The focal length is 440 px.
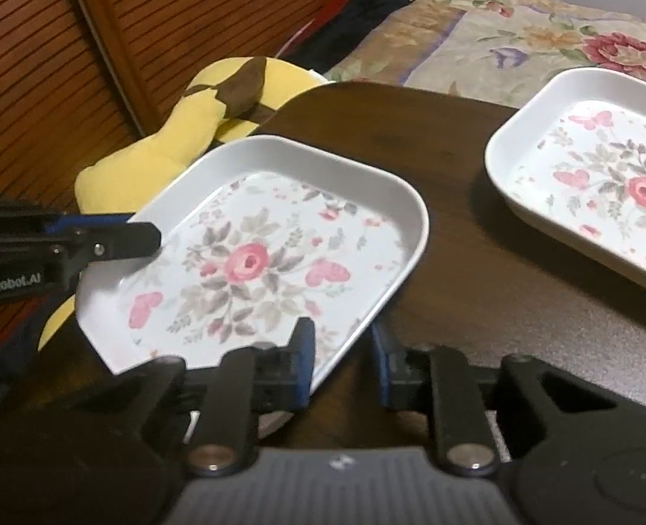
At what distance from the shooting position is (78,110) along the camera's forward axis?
60.7 centimetres

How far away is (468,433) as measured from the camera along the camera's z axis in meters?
0.064

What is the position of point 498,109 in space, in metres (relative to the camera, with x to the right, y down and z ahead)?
(0.110, -0.095, 0.248)

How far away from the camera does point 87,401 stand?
0.247 feet

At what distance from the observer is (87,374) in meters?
0.189

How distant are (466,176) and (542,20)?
97.5 centimetres

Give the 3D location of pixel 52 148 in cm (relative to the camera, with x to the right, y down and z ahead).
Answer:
(-43.8, -17.2, 59.1)

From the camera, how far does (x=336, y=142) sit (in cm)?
26.0

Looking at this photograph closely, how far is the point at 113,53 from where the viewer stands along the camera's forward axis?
0.582m

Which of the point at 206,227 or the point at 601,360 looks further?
the point at 206,227

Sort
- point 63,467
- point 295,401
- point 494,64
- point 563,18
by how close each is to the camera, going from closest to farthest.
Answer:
point 63,467 → point 295,401 → point 494,64 → point 563,18

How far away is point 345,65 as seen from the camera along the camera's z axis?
79.1cm

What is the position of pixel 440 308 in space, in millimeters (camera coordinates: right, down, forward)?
(47, 19, 174)

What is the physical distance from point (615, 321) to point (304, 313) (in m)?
0.126

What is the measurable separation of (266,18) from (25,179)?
578 millimetres

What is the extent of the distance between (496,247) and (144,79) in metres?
0.685

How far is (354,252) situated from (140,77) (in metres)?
0.639

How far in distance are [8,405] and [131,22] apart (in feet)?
2.081

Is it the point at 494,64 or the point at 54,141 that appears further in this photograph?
the point at 494,64

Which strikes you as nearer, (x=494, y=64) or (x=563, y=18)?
(x=494, y=64)

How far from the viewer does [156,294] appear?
0.195 metres

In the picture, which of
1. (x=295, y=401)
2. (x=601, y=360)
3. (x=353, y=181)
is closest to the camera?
(x=295, y=401)

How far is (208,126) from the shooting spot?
16.62 inches
